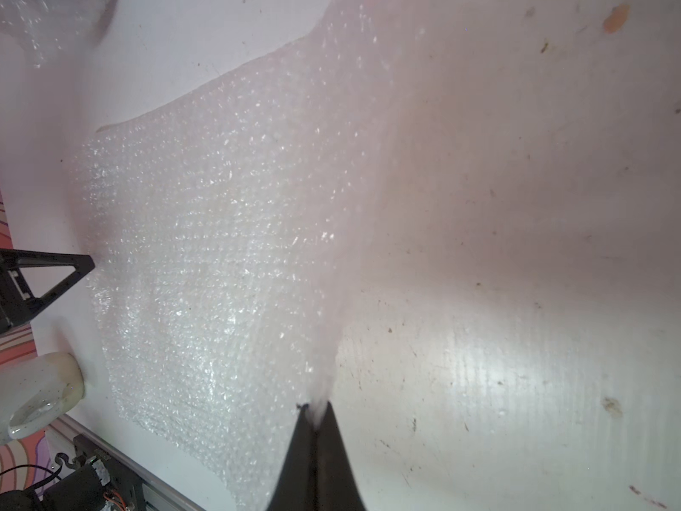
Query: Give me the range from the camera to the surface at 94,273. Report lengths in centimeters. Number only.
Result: 32.9
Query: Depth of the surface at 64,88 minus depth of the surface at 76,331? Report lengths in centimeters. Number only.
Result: -7.7
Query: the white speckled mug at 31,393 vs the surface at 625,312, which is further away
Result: white speckled mug at 31,393
